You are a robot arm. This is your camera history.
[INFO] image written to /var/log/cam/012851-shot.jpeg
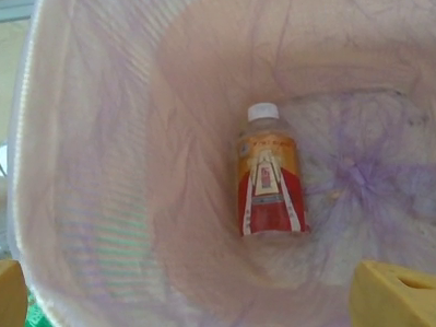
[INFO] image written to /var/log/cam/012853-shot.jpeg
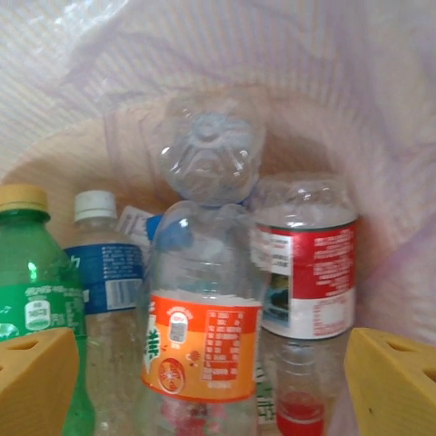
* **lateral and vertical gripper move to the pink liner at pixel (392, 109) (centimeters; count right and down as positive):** 6.0, -5.1
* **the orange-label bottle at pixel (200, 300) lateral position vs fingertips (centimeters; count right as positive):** -0.5
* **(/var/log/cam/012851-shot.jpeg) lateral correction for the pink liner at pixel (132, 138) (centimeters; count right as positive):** -3.4
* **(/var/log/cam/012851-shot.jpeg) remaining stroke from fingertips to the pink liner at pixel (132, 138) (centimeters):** 16.2
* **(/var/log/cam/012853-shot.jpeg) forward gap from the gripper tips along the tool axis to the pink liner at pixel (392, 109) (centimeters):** 5.3
